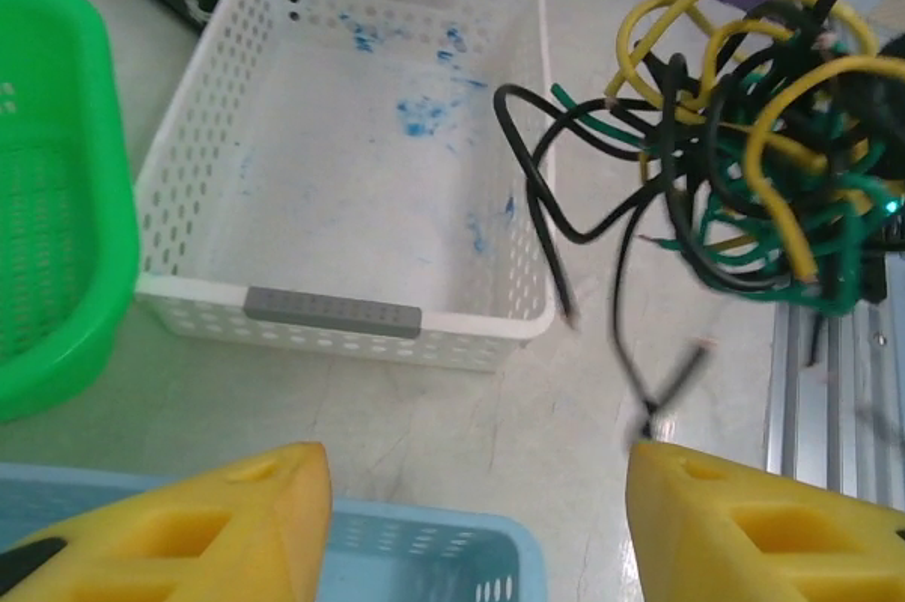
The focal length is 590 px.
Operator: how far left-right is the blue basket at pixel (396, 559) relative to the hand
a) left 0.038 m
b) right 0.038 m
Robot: a
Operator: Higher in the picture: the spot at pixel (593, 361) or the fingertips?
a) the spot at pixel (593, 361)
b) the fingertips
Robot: a
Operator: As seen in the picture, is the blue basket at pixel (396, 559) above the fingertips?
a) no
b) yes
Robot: a
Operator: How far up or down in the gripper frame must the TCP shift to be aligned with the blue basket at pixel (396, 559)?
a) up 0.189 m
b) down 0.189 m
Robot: b
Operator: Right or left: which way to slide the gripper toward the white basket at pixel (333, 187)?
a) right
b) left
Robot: b
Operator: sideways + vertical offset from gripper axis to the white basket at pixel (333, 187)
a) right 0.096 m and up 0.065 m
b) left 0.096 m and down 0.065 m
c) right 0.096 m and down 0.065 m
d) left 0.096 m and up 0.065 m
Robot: b
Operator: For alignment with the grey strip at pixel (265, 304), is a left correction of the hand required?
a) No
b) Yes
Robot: b
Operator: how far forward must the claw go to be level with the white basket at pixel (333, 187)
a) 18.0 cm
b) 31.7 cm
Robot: b
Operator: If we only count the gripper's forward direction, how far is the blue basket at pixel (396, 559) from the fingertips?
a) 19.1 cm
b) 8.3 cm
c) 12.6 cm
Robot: c
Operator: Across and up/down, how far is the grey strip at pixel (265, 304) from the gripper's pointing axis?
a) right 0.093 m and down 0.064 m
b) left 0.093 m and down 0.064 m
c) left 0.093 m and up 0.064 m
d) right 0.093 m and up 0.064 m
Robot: b
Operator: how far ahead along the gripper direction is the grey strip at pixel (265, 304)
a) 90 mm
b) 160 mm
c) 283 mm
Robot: b
